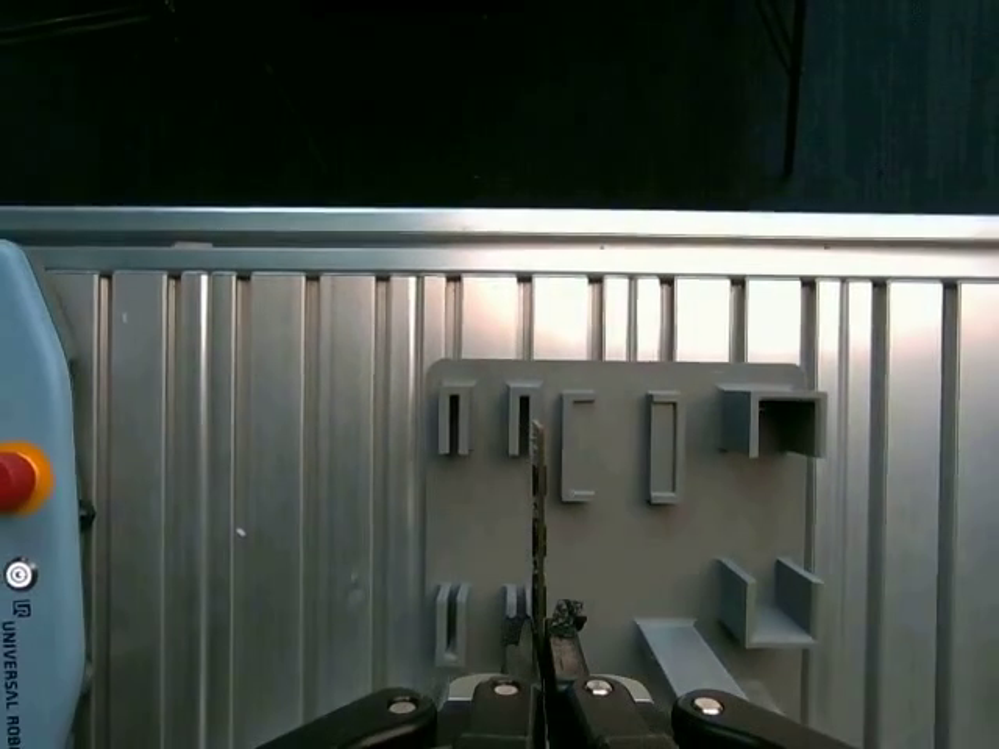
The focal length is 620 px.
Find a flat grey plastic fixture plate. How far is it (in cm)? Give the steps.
Pixel: (625, 546)
Endpoints: (426, 519), (803, 540)
Span in pixels = √((803 − 426)² + (540 − 519)²) = 378 px
True span ≈ 20.6 cm
Distance from the camera = focal length × true span / span in pixels = 620 × 20.6 / 378 = 33.8 cm
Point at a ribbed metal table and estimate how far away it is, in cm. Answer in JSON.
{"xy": [283, 470], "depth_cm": 34.5}
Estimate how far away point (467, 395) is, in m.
0.316
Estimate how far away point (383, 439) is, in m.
0.344
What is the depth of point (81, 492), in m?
0.343
